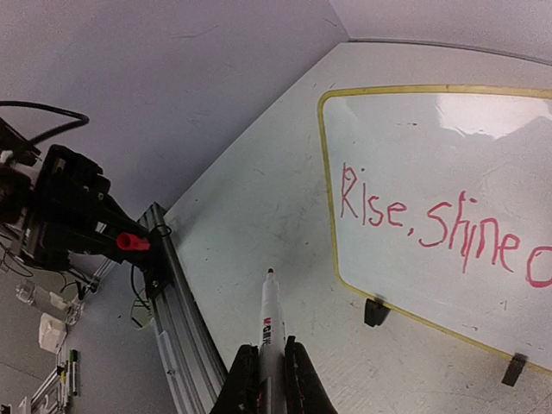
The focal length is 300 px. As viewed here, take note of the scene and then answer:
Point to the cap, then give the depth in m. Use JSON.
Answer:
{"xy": [131, 242], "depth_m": 0.188}

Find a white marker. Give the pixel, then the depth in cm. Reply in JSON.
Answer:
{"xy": [271, 323], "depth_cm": 10.9}

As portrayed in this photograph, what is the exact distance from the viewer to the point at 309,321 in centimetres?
34.9

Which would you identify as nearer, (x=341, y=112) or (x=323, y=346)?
(x=341, y=112)

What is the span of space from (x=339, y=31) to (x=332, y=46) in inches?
2.22

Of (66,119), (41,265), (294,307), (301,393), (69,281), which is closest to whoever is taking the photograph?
(301,393)

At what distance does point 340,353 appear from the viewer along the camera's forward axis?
30.1 cm

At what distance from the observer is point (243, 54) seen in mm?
700

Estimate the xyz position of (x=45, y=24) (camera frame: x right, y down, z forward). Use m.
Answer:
(-0.503, -0.415, 0.446)

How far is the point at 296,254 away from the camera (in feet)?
1.397

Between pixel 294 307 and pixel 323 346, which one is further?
pixel 294 307

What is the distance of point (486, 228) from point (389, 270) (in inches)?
4.21

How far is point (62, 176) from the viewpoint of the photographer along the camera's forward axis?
194 mm

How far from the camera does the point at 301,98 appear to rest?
0.687 m

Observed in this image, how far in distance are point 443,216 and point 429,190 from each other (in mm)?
23

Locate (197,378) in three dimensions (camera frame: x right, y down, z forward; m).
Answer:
(-0.103, 0.246, 0.378)

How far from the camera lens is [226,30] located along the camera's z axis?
652 millimetres

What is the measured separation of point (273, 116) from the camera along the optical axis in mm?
719

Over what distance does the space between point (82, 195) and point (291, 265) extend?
29.8cm

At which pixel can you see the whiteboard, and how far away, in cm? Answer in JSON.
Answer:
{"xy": [431, 147], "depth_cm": 19.0}
